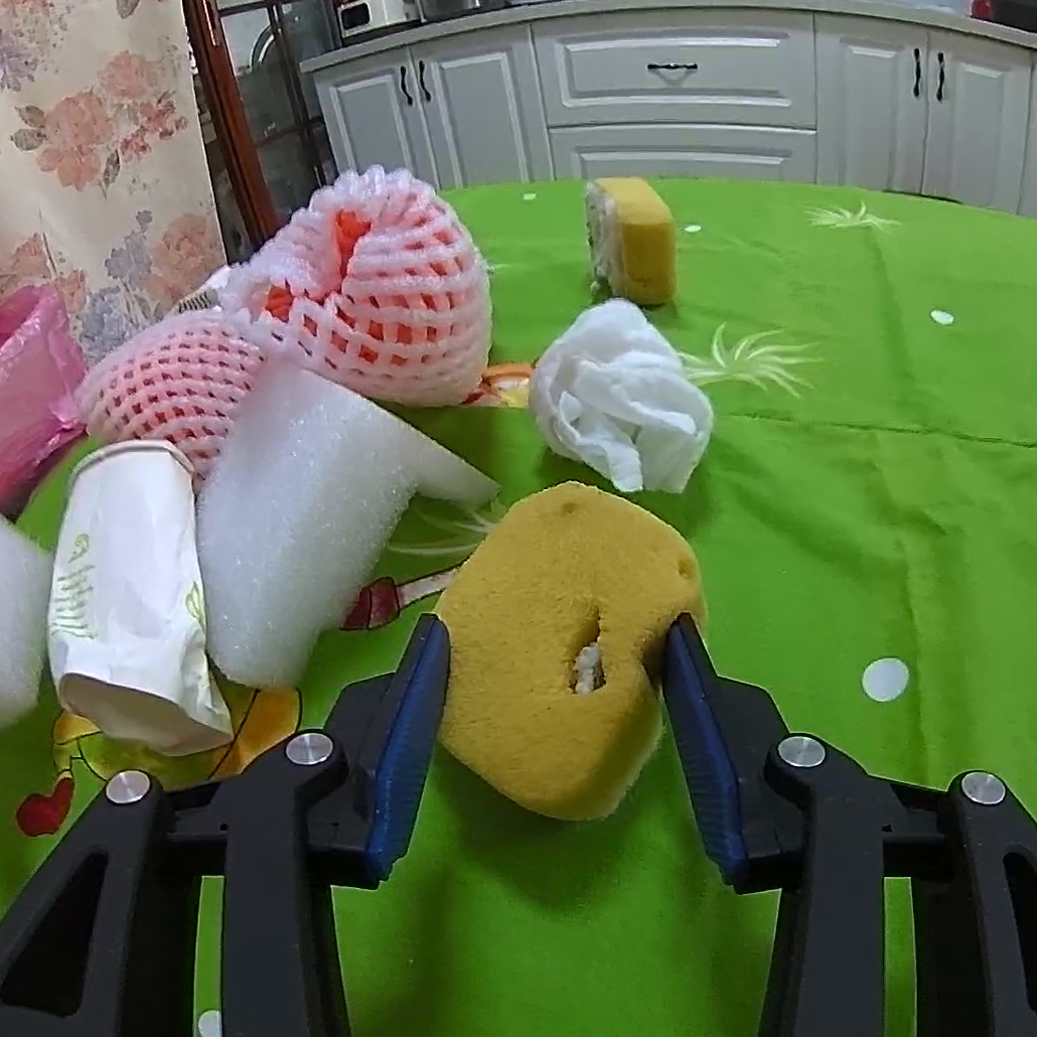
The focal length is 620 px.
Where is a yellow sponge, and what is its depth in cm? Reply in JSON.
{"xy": [550, 561], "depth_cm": 12.9}
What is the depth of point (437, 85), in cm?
152.3
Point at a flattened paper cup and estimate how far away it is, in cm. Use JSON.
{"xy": [132, 580], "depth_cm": 13.8}
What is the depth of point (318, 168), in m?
1.99
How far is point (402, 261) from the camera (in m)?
0.15
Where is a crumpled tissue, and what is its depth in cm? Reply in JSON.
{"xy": [620, 400], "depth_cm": 17.3}
